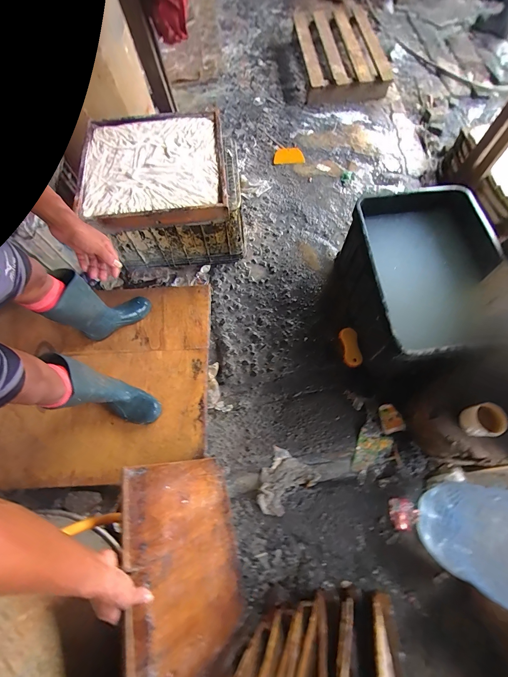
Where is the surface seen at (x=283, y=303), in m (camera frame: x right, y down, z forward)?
(0.127, -0.153, 1.251)

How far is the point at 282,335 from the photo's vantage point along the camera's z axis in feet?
3.93

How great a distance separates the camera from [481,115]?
1.83 m

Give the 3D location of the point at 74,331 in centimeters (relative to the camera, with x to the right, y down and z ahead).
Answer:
(-73.6, -2.8, 118.1)

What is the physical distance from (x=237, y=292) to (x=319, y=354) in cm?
44.5

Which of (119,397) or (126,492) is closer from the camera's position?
(126,492)

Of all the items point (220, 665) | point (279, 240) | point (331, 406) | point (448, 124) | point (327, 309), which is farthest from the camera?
point (448, 124)

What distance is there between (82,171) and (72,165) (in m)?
0.26

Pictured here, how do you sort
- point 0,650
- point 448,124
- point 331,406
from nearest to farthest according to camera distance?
point 0,650 → point 331,406 → point 448,124

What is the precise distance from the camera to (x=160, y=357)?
1.13 meters

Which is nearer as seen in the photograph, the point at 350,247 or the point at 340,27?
the point at 350,247

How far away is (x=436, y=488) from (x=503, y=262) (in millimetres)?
783

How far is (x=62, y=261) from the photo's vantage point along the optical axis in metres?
1.21

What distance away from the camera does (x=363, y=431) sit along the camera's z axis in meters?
1.04

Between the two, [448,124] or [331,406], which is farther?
[448,124]

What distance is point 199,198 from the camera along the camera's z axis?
96.9 cm

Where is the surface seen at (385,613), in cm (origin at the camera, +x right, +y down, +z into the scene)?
(37.5, 78.3, 82.0)

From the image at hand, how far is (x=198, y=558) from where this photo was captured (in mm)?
718

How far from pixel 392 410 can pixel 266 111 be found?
174.9 centimetres

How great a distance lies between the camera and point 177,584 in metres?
0.62

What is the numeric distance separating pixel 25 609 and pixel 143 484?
11.95 inches

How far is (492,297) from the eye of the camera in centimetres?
104.4

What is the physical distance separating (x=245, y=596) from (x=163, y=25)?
189.7cm
